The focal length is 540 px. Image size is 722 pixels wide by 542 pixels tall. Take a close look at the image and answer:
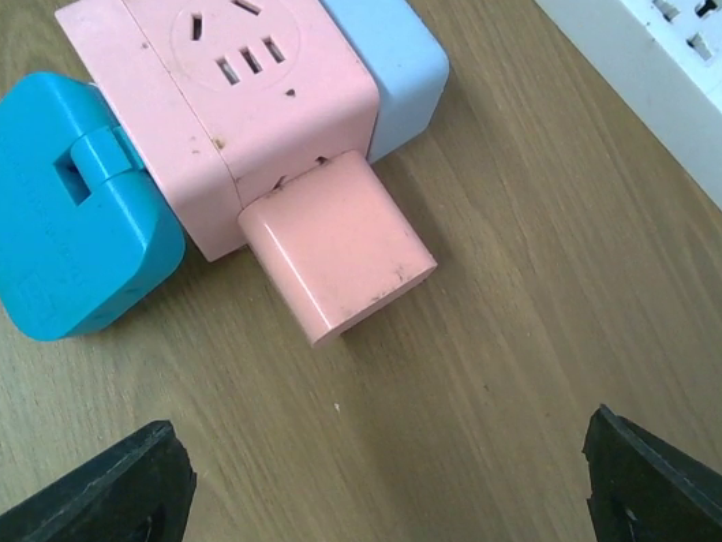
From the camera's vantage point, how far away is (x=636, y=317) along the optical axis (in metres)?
0.197

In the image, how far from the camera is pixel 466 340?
18.7 centimetres

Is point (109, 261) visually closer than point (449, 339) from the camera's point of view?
Yes

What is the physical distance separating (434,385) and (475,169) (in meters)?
0.081

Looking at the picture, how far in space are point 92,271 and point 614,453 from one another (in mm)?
130

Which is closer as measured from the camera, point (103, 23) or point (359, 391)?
point (103, 23)

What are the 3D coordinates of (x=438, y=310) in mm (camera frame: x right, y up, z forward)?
(27, -14, 188)

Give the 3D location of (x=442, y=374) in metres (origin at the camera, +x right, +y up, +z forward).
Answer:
(0.028, -0.036, 0.183)

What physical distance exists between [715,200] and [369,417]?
0.165m

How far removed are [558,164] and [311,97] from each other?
0.116 metres

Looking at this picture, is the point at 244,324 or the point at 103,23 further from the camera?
the point at 244,324

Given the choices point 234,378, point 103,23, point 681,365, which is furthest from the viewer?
point 681,365

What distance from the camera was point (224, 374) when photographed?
174 mm

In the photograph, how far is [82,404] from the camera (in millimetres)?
167

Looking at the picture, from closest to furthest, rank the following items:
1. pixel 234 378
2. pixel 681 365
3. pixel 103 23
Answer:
pixel 103 23 < pixel 234 378 < pixel 681 365

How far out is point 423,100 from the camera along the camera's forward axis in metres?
0.156

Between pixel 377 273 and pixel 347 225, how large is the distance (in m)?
0.016

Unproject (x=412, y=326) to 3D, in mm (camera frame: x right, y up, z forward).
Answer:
(18, -19, 185)

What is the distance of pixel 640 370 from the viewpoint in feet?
0.634

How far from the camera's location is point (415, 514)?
6.82 inches

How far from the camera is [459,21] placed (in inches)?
8.34

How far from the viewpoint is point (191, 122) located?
12.4 cm

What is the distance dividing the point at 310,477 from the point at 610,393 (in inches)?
4.35
